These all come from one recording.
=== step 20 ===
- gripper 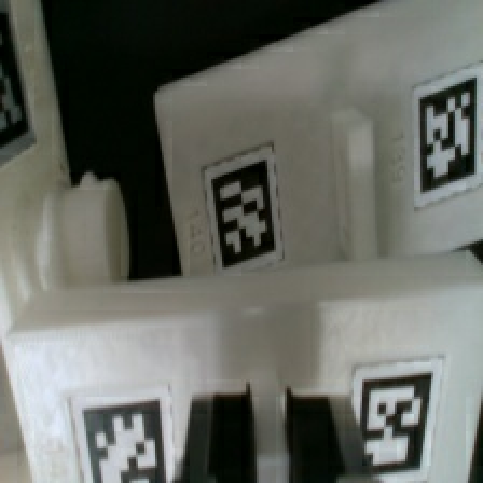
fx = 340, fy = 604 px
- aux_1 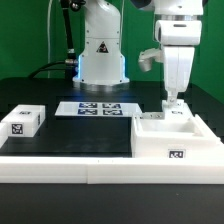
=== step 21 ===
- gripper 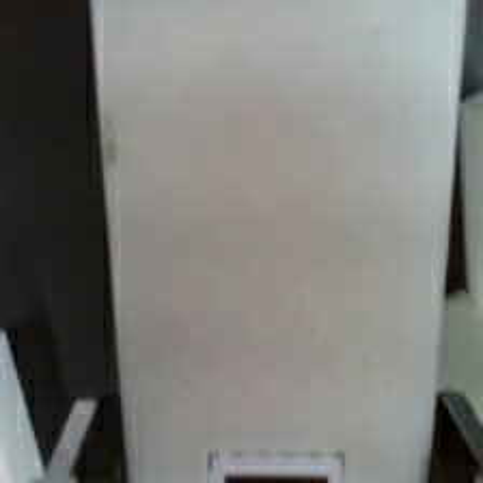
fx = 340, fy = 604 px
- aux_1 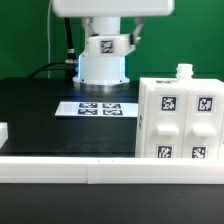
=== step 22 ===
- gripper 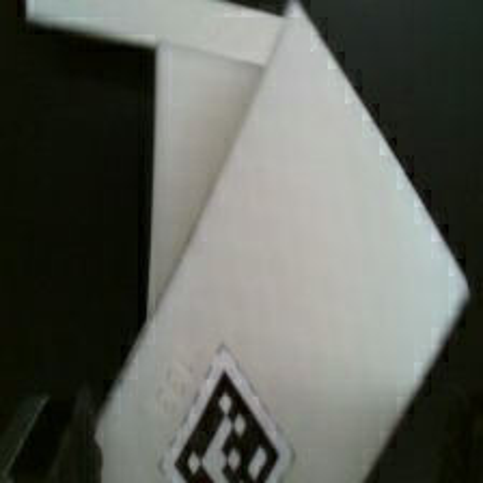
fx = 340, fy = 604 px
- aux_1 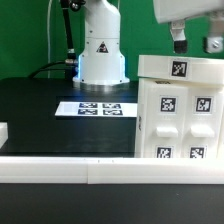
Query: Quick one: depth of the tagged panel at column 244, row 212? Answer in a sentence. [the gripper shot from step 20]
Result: Looking through the camera, the tagged panel at column 244, row 212 is about 4.8 inches away.
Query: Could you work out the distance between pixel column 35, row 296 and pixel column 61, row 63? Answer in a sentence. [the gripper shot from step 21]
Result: distance from pixel column 35, row 296 to pixel column 61, row 63 is roughly 3.9 inches
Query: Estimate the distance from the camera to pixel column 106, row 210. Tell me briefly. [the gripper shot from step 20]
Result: Pixel column 106, row 210 sits 3.8 inches from the camera.
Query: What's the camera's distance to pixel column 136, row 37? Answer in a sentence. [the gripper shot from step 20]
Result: The image puts pixel column 136, row 37 at a depth of 4.8 inches.
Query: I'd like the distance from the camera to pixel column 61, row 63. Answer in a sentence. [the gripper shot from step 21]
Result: From where the picture was taken, pixel column 61, row 63 is about 9.2 inches away.
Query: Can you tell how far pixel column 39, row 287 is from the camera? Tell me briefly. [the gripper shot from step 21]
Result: Pixel column 39, row 287 sits 10.1 inches from the camera.
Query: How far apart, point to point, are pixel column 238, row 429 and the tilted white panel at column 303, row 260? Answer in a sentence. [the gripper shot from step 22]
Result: The real-world distance between pixel column 238, row 429 and the tilted white panel at column 303, row 260 is approximately 1.2 inches.
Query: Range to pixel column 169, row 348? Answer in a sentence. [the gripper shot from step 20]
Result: Looking through the camera, pixel column 169, row 348 is about 3.0 inches away.
